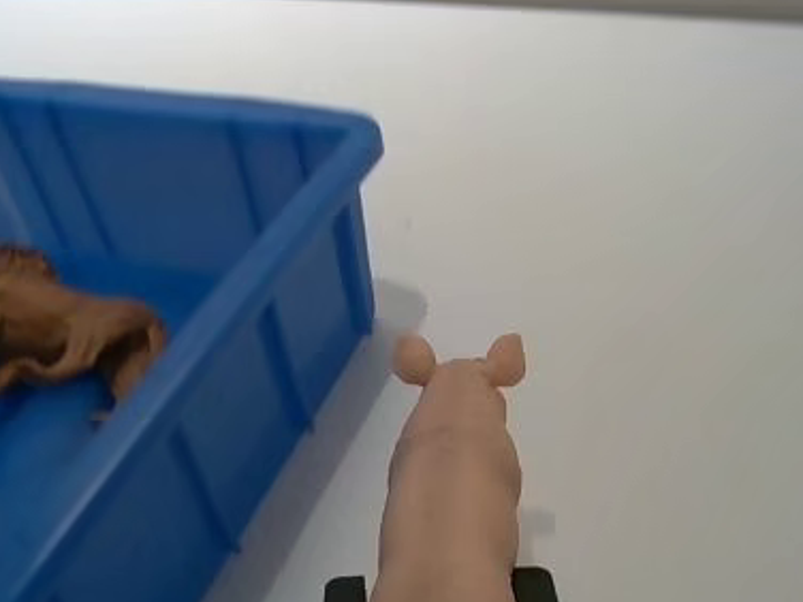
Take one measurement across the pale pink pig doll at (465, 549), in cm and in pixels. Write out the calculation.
Real span ≈ 2.7 cm
Opposite edges: (378, 548), (517, 550)
Span in the image = sqrt((517 - 378)^2 + (550 - 548)^2) = 139 px
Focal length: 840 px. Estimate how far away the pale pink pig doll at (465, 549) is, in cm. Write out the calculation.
Distance from the camera = focal length * real span / span in the image = 840 * 2.7 / 139 = 16.3 cm
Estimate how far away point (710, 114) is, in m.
0.38
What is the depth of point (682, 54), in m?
0.42
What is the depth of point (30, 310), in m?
0.28
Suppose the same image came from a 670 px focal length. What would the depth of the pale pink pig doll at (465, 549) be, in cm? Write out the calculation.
Distance from the camera = focal length * real span / span in the image = 670 * 2.7 / 139 = 13.0 cm
